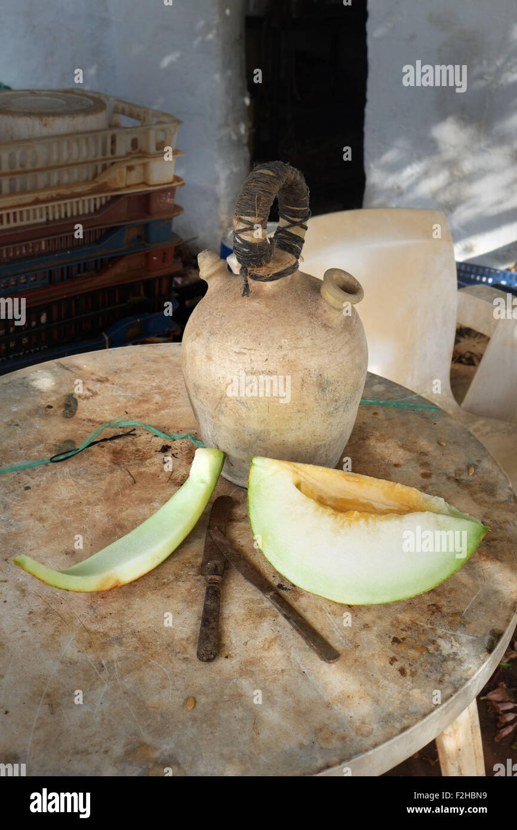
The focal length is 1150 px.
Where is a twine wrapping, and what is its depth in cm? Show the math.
Pixel: (257, 214)
Endpoints: (248, 295), (280, 161)
Size in pixels = sqrt((280 - 248)^2 + (295 - 161)^2) = 138 px
Actual size: about 14.1 cm
Distance = focal length * actual size / size in pixels = 1150 * 14.1 / 138 = 117.5 cm
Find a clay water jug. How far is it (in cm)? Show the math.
Pixel: (274, 338)
Endpoints: (271, 162), (279, 458)
Size in pixels = sqrt((279 - 271)^2 + (458 - 162)^2) = 296 px
Actual size: about 31.2 cm
Distance = focal length * actual size / size in pixels = 1150 * 31.2 / 296 = 121.2 cm
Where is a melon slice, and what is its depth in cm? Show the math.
Pixel: (354, 532)
Endpoints: (248, 507), (467, 557)
Size in pixels = sqrt((467 - 248)^2 + (557 - 507)^2) = 225 px
Actual size: about 22.0 cm
Distance = focal length * actual size / size in pixels = 1150 * 22.0 / 225 = 112.4 cm
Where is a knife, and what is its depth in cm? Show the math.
Pixel: (213, 582)
Endpoints: (206, 661), (220, 495)
Size in pixels = sqrt((220 - 206)^2 + (661 - 495)^2) = 167 px
Actual size: about 16.6 cm
Distance = focal length * actual size / size in pixels = 1150 * 16.6 / 167 = 114.3 cm
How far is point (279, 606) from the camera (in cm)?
112.2
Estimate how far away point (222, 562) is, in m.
1.174
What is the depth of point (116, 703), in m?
1.033
